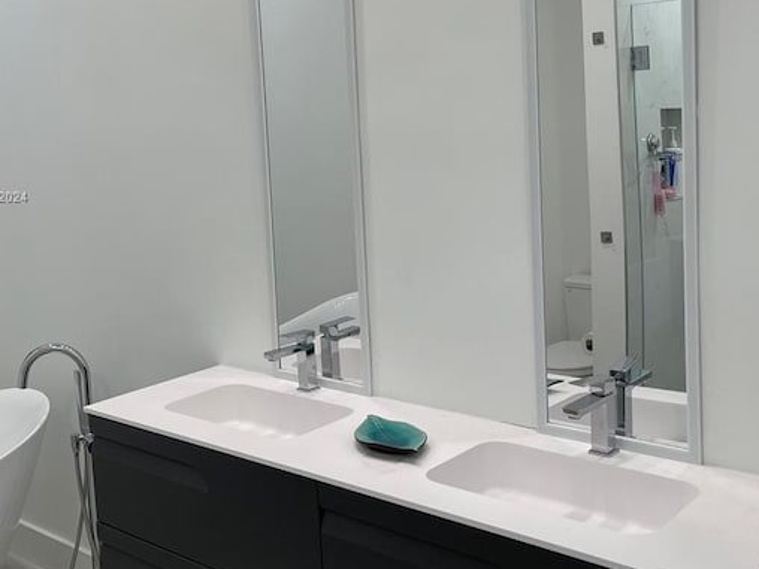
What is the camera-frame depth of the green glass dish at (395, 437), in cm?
198.5
